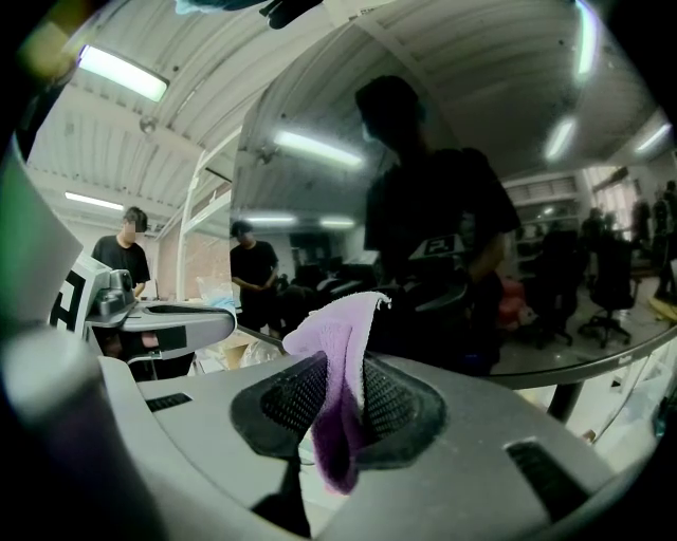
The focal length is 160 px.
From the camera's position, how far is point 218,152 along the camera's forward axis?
0.658 metres

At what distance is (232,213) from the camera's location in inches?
14.10

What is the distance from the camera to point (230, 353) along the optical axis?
57.9 centimetres

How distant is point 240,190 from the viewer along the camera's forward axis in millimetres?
331

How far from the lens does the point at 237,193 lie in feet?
1.120

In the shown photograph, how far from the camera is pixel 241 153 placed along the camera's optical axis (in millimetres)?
337

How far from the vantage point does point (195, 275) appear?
1941 mm

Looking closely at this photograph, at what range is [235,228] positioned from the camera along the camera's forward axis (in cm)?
34.7

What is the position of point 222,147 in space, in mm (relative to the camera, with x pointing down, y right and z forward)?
(-692, -654, 631)

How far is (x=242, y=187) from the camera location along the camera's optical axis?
1.069 ft
